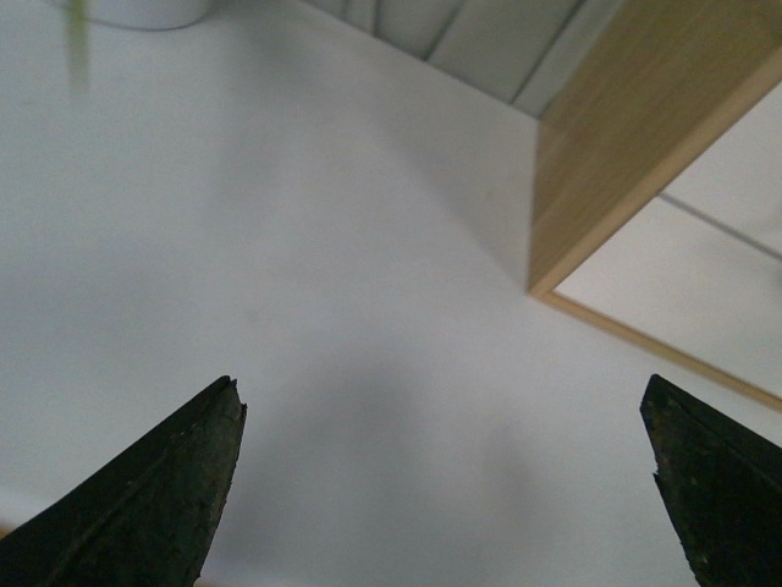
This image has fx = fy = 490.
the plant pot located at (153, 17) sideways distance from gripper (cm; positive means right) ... -19.6
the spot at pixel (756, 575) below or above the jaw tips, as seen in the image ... below
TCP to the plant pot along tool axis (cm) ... 36.1
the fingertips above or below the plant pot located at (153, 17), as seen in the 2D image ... below
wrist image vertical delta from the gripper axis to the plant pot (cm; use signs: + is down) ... -7.0
